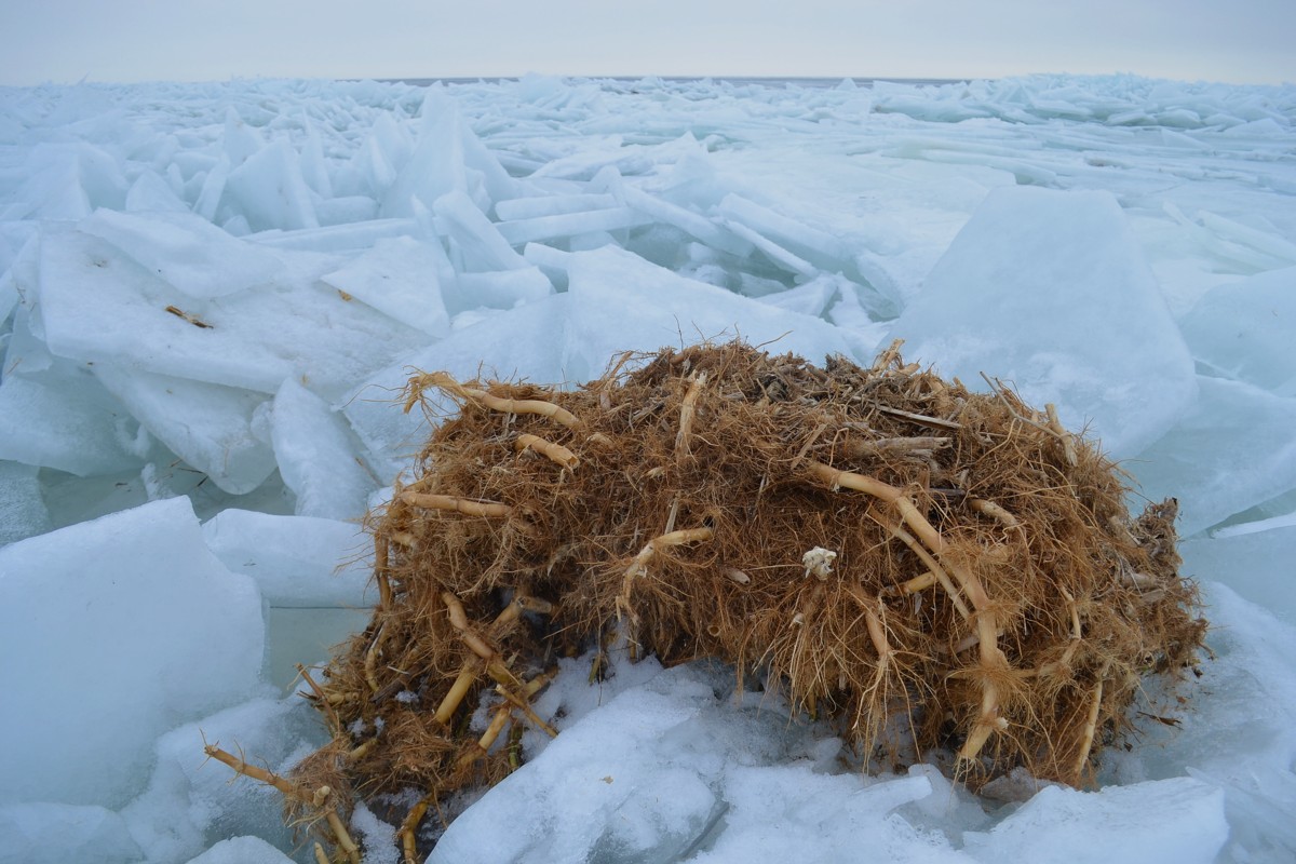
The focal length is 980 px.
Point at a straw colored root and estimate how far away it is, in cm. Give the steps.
Position in the image: (967, 589)
Edges: (871, 476), (1006, 728)
Size in the image = √((1006 - 871)² + (728 - 476)²) = 286 px
True size ≈ 22.2 cm
Distance = focal length · true size / size in the image = 980 · 22.2 / 286 = 76.1 cm
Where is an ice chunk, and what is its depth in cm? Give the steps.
Position in the image: (229, 335)
Edges: (40, 296), (423, 342)
Size in the image = √((423 - 40)² + (342 - 296)²) = 386 px
True size ≈ 61.6 cm
Distance = focal length · true size / size in the image = 980 · 61.6 / 386 = 156.4 cm
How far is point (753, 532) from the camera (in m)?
0.82
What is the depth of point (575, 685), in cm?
90.2
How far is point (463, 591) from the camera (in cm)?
88.9
